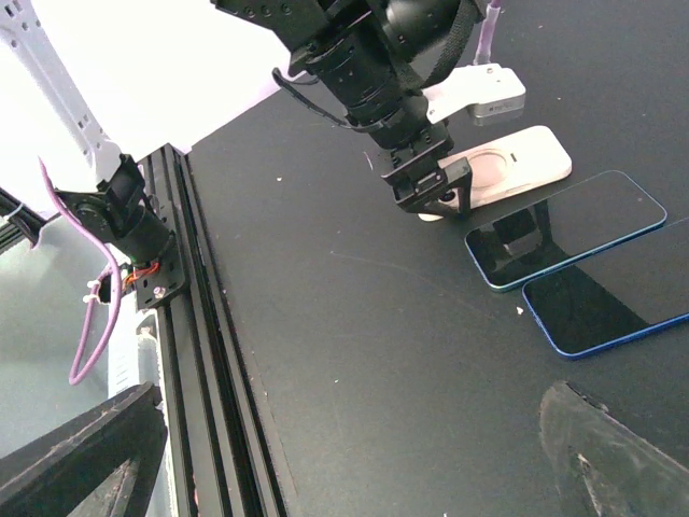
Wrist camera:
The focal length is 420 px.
### Is the spot at pixel (604,221) farther from the camera than the spot at pixel (607,32), or is it the other way around? Reply in plain English.
The spot at pixel (607,32) is the more distant one.

### From where the camera is, is the spot at pixel (55,91) the more distant one compared to the spot at pixel (115,312)?
no

### In three-dimensional space, how far apart are the spot at pixel (604,221) and the spot at pixel (448,317)? Reply in plain English.
Looks like 15 centimeters.

### How far is the spot at pixel (25,411) from me, looking through this camera? Reply in plain English.
Depth: 49 centimeters.

### Would you say the spot at pixel (448,317) or the spot at pixel (619,32) is farther from the camera? Reply in plain English.
My answer is the spot at pixel (619,32).

### dist the spot at pixel (619,32) to the spot at pixel (115,312)? Reply in plain English.
Looks like 67 centimeters.

### what's the real distance the spot at pixel (607,32) to the spot at pixel (25,411)
Reply in plain English.
roughly 83 centimeters

